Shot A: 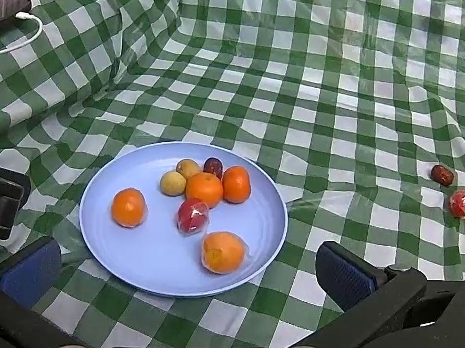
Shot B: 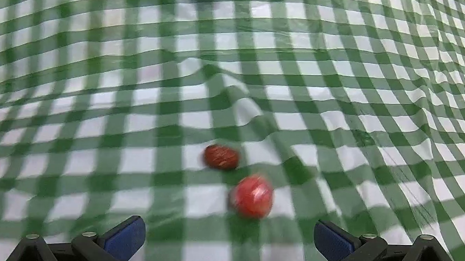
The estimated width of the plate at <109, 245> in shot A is 7.9 inches.
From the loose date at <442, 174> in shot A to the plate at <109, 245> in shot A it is 16.2 inches.
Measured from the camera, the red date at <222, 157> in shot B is 9.0 inches away.
